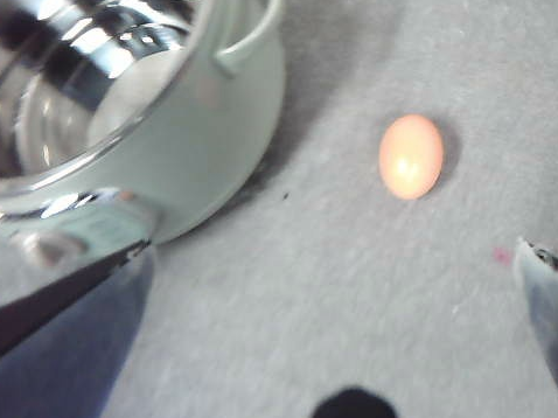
> The egg — how far ahead of the fingertips along the approach axis?
[1] 30 centimetres [2] 20 centimetres [3] 13 centimetres [4] 9 centimetres
2
> Compute the lateral displacement of the egg from the center of the fingertips.
[1] right by 4 centimetres [2] left by 4 centimetres
1
